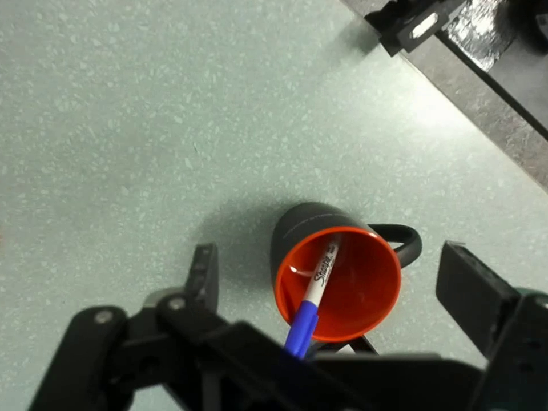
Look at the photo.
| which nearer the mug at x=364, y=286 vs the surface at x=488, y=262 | the mug at x=364, y=286 |
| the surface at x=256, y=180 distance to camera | 14.0 in |
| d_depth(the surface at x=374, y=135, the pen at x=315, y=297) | 2.1 in |
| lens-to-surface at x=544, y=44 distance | 13.6 in |
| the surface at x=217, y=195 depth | 14.0 in |
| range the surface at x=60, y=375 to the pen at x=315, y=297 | 9.2 in |
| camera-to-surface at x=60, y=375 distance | 3.4 in |
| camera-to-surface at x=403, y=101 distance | 13.9 in |
